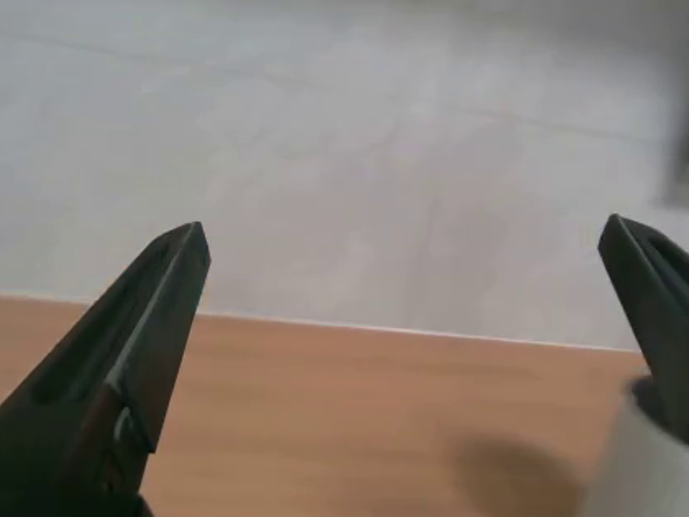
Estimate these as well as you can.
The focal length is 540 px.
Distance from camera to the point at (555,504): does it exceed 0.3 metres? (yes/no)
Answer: Yes
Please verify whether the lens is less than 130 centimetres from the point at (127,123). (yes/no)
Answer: Yes
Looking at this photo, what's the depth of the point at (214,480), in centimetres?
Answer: Around 53.4 centimetres
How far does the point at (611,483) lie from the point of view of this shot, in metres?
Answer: Around 0.430 metres
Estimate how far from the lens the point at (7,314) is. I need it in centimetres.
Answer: Around 77.3 centimetres
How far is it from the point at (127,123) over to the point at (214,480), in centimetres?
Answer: Around 54.2 centimetres
